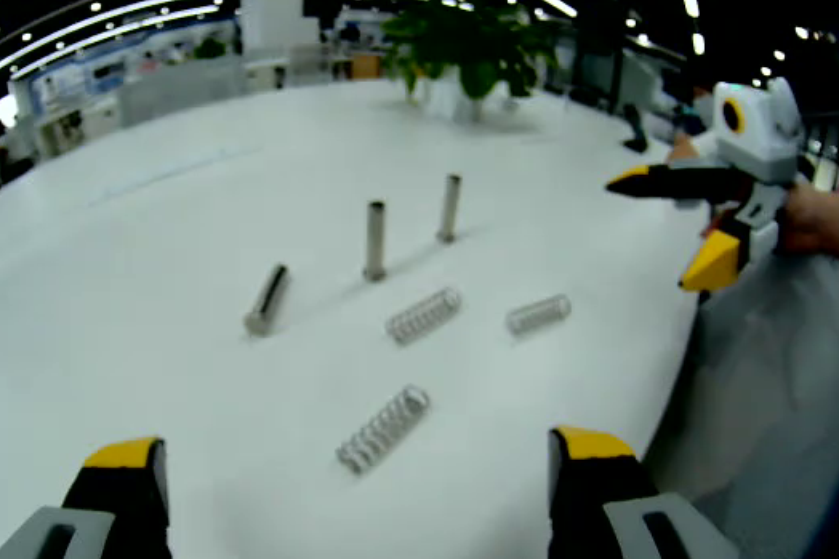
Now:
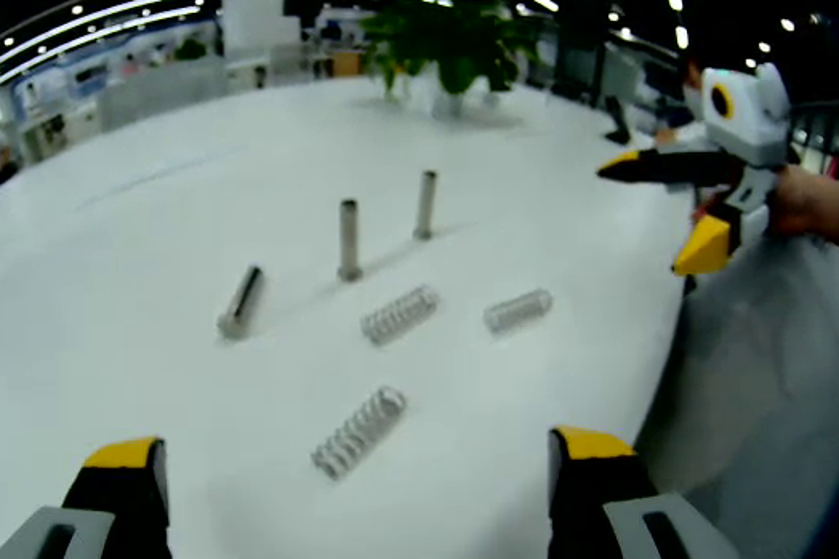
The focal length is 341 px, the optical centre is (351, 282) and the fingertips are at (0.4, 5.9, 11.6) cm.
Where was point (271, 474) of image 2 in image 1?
[292, 471]
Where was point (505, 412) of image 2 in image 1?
[523, 414]
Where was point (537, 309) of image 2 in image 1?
[556, 314]
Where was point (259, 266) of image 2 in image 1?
[285, 265]
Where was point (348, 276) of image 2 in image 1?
[373, 276]
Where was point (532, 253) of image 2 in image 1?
[551, 259]
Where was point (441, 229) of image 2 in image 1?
[462, 233]
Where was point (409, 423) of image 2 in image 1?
[431, 422]
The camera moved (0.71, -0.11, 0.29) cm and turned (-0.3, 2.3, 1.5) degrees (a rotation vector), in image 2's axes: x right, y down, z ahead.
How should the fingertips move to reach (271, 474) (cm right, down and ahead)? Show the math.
Same point in image 1: (292, 471)
Lens distortion: too large to triangulate
Estimated depth ≈ 13.6 cm
Right of the camera ≈ -3.7 cm
Down from the camera ≈ 8.9 cm
Offset = (right, down, depth) − fingertips = (-3.7, 8.9, 13.6) − (0.4, 5.9, 11.6) = (-4.1, 3.0, 2.0) cm
Between the fingers? no
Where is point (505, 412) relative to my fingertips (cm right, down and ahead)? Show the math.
Same point in image 1: (523, 414)
Lens distortion: too large to triangulate
Estimated depth ≈ 15.8 cm
Right of the camera ≈ 8.1 cm
Down from the camera ≈ 6.9 cm
Offset = (right, down, depth) − fingertips = (8.1, 6.9, 15.8) − (0.4, 5.9, 11.6) = (7.7, 1.0, 4.2) cm
Between the fingers? no
